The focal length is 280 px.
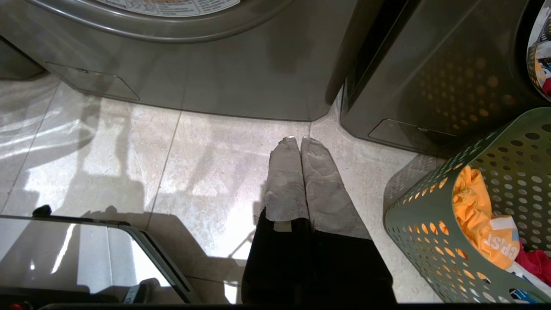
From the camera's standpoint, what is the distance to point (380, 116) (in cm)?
57.4

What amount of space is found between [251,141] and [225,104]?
11.3 cm

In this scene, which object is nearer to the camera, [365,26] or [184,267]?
[365,26]

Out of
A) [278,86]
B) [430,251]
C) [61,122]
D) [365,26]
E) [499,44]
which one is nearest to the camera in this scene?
[499,44]

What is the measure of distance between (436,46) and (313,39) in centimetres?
16.8

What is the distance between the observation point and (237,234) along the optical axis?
25.29 inches

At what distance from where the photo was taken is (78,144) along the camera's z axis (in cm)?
69.0

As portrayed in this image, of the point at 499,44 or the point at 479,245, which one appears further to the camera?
the point at 479,245

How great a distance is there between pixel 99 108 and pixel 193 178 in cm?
31.6

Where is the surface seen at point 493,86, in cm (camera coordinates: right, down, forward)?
(33.1, -10.9, 41.5)

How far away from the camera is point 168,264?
453 mm

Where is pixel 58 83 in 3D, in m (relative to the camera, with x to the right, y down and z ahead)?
(-0.573, -0.198, 0.733)

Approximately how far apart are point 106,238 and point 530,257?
31.97 inches

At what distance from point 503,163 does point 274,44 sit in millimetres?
506

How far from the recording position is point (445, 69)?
1.320 feet

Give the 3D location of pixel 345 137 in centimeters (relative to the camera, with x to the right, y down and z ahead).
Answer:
(18.2, -5.1, 72.2)

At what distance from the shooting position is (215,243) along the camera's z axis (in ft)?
2.084

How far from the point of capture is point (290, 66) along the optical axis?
488 mm

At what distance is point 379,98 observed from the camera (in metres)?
0.524

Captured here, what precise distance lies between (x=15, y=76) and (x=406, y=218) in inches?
38.50

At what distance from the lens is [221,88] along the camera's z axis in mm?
584

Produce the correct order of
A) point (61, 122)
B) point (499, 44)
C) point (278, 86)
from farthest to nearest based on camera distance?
1. point (61, 122)
2. point (278, 86)
3. point (499, 44)

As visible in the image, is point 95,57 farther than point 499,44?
Yes
